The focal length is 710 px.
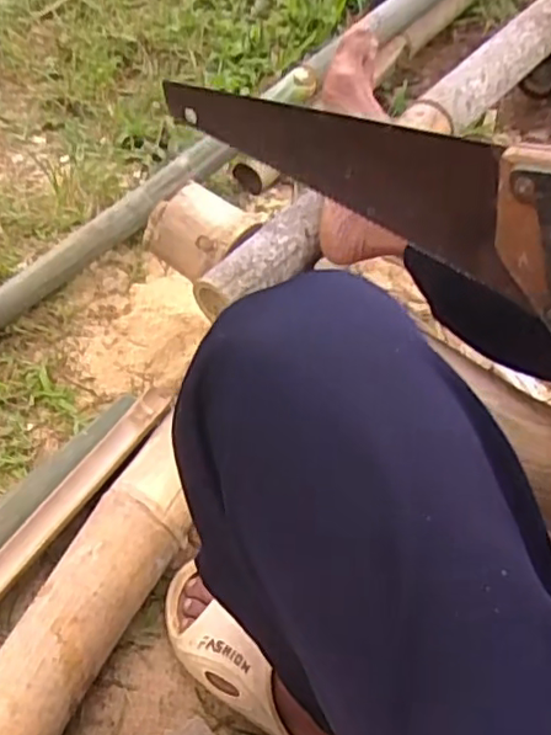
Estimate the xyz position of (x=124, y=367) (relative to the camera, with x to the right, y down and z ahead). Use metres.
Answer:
(-0.182, 0.005, 0.832)

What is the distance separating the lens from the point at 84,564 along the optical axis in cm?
60.6

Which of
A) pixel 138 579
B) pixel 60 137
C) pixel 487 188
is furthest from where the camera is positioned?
pixel 60 137

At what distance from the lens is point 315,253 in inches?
29.50

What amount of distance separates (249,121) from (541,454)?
1.280ft

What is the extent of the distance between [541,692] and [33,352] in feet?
2.250

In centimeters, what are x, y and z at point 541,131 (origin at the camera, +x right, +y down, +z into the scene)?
(37.9, -33.2, 116.0)

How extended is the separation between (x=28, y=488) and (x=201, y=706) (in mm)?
271

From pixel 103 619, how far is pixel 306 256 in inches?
15.82

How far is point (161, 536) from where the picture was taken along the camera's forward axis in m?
0.639

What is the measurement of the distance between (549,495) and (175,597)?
0.361 metres

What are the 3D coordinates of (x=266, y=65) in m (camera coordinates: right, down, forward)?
(-0.025, -0.461, 1.202)

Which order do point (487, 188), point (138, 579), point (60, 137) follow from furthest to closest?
1. point (60, 137)
2. point (138, 579)
3. point (487, 188)

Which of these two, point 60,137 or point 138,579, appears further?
point 60,137

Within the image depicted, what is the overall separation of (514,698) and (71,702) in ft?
1.302

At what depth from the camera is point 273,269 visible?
2.334 ft

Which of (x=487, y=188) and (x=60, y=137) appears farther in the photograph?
(x=60, y=137)

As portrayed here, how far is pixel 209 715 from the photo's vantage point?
622 millimetres

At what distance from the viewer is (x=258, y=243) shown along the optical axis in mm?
711

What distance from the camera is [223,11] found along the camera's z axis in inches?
51.13

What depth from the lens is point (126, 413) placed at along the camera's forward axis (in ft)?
2.382

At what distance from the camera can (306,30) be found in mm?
1209
